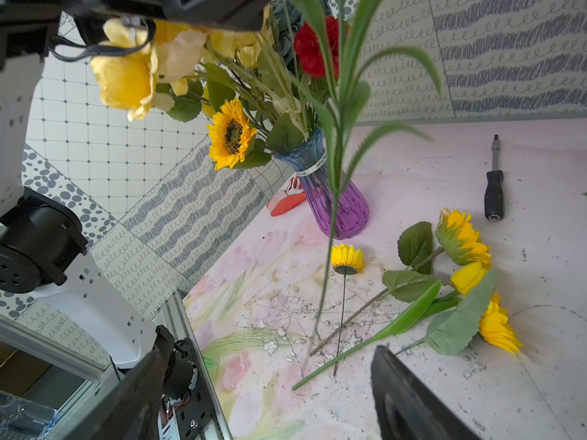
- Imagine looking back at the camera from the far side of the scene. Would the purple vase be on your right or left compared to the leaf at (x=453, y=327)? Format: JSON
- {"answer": "right"}
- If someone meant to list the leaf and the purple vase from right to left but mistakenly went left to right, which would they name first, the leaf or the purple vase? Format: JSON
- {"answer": "the purple vase"}
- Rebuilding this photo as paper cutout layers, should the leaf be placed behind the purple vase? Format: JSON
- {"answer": "no"}
